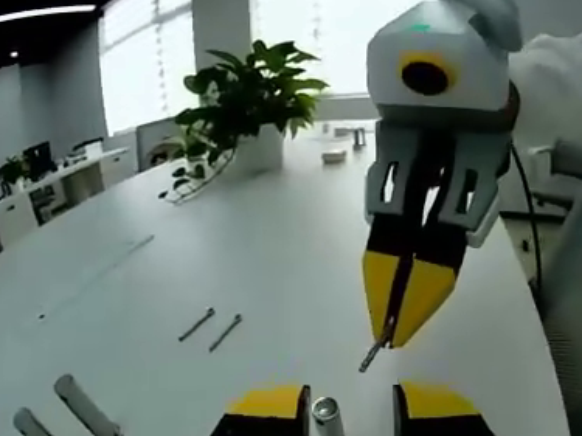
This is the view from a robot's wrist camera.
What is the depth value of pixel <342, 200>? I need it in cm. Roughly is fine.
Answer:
Estimated at 60 centimetres.
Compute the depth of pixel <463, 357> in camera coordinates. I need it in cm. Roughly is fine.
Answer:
I'd estimate 22 centimetres.
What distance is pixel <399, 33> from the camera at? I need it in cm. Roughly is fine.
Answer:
Roughly 13 centimetres.
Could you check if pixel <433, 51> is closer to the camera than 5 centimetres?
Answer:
No
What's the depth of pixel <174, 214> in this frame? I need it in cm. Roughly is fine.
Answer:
66 centimetres from the camera.
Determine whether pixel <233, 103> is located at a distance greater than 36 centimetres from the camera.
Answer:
Yes
